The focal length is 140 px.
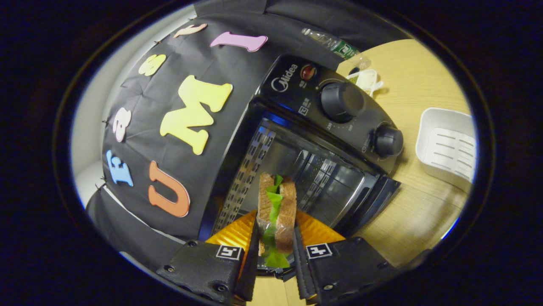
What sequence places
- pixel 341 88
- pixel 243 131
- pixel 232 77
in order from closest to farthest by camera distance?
pixel 341 88
pixel 243 131
pixel 232 77

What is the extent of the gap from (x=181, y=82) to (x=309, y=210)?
779 mm

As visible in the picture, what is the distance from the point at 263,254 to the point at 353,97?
16.2cm

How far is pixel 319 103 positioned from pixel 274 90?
0.035 meters

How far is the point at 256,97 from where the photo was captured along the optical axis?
0.279 ft

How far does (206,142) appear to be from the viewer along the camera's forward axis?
525mm

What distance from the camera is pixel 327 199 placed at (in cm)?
19.8

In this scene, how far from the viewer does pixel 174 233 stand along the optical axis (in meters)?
0.573

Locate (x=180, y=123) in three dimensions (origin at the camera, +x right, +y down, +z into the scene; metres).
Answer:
(-0.415, -0.163, 0.503)

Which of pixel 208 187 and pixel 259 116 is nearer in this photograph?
pixel 259 116

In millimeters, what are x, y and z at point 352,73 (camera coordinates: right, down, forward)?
(255, -297, 302)

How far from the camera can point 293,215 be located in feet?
0.331

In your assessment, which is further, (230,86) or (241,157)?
(230,86)

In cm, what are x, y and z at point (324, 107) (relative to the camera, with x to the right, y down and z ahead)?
(3.8, -4.0, 9.0)

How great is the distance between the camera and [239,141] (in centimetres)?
10.3

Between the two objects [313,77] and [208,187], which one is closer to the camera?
[313,77]

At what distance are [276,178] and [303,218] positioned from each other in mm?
50

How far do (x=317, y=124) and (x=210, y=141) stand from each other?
0.526 meters

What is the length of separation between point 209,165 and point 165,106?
42.6 centimetres

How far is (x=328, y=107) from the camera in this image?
0.087 metres

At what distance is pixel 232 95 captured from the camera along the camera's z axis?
1.665ft

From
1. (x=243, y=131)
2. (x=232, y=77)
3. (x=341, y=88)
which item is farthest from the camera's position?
(x=232, y=77)

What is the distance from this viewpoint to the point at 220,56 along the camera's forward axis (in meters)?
0.455
